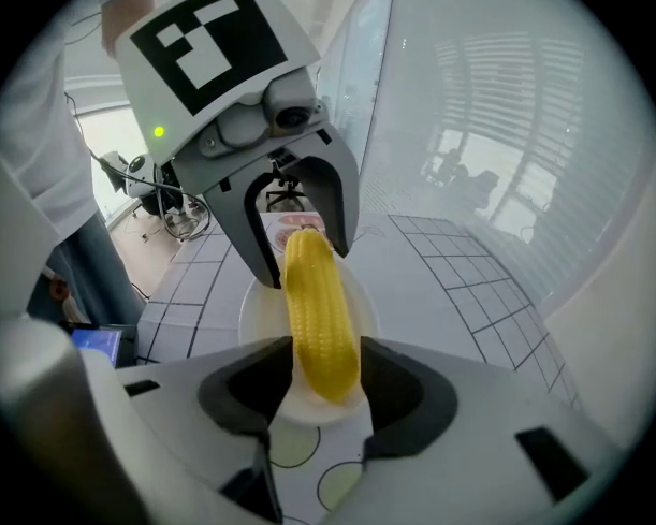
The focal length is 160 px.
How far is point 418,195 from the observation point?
19.90 inches

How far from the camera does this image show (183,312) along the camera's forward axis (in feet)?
0.438

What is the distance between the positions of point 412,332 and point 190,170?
0.719ft

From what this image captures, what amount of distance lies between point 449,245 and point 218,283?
1.249 ft

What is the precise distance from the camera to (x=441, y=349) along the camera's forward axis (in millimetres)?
131

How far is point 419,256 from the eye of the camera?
0.234 meters

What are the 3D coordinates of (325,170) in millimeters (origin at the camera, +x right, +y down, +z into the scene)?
(-1, -67, 107)

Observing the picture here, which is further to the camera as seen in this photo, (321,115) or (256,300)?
(256,300)

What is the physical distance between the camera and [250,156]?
0.254 ft

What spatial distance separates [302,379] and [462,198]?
508 millimetres

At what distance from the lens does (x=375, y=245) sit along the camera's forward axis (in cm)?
24.4

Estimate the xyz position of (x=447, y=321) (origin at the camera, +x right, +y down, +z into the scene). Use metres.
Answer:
(0.135, 0.067, 0.154)

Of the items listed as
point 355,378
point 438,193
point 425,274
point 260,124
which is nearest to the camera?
point 260,124

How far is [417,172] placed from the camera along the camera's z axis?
1.604 feet

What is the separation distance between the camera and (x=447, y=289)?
0.617 feet

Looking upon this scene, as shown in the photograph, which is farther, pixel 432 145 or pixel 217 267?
pixel 432 145

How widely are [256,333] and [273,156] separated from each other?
0.142 metres

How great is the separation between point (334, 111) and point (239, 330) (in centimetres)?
215.1

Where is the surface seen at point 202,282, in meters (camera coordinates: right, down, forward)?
(-0.150, 0.025, 0.164)

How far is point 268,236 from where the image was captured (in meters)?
0.236

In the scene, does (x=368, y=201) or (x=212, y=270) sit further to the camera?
(x=368, y=201)

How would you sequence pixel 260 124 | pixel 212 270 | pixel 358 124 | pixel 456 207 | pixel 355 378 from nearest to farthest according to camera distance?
pixel 260 124 → pixel 355 378 → pixel 212 270 → pixel 456 207 → pixel 358 124

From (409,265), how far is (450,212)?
0.320 m
